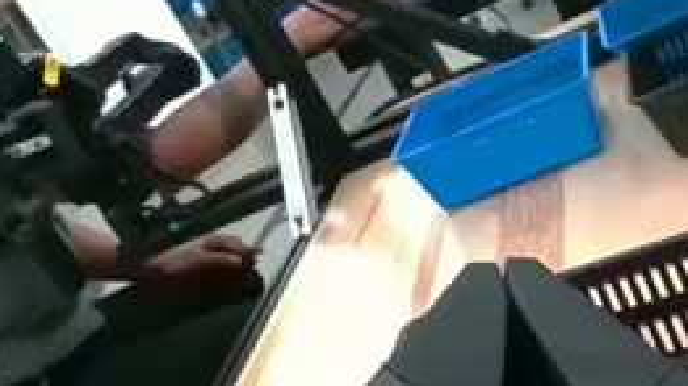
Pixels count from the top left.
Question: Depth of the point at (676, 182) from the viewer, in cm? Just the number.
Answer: 47.1

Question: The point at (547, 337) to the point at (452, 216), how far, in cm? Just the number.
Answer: 51.0

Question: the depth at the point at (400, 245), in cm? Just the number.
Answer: 59.1

